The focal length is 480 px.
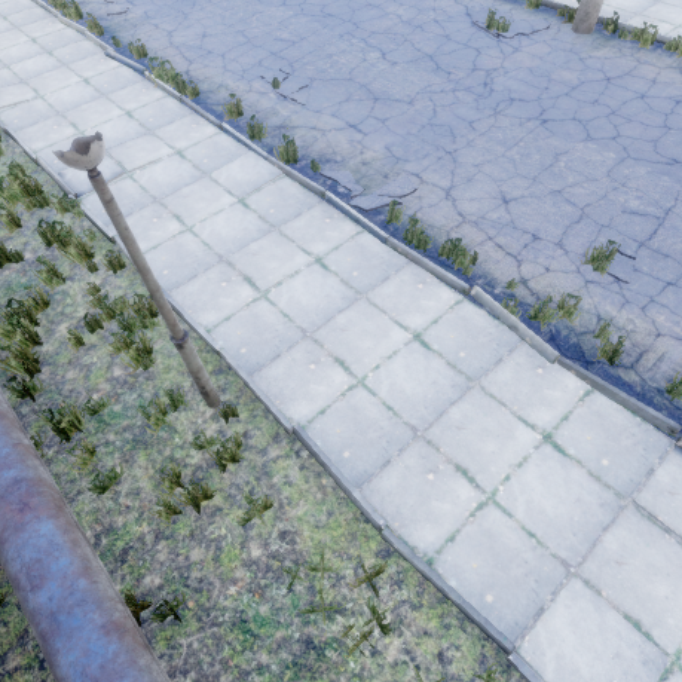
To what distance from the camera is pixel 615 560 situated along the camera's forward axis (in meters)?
4.50

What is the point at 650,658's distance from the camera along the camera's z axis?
3.99 m

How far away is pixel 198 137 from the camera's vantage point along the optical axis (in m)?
9.38

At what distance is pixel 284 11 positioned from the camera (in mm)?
12840

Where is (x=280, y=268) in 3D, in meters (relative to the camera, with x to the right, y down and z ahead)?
(-0.90, -1.05, 7.11)

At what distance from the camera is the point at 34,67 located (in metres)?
11.5

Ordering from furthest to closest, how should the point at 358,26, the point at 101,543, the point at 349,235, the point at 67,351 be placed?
the point at 358,26 → the point at 349,235 → the point at 67,351 → the point at 101,543

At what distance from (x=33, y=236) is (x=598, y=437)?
869cm

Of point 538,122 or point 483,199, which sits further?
point 538,122

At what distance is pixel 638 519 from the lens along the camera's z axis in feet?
15.5

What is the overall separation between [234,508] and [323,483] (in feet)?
3.22

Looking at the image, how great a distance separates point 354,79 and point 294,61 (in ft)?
5.30

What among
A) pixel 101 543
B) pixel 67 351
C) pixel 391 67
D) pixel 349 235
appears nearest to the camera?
pixel 101 543

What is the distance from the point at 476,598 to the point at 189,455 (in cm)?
336

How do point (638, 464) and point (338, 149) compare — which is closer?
point (638, 464)

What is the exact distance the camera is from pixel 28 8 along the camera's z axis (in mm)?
13660

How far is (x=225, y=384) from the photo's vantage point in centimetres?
593

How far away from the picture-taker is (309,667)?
13.3ft

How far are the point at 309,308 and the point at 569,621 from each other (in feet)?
15.2

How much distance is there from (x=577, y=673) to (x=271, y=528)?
304 centimetres

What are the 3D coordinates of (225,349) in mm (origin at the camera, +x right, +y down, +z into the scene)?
(-1479, 131, 6076)

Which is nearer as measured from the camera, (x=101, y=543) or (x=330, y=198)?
(x=101, y=543)

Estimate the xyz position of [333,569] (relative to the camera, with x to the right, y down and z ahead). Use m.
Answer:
(-0.07, 2.26, 4.56)
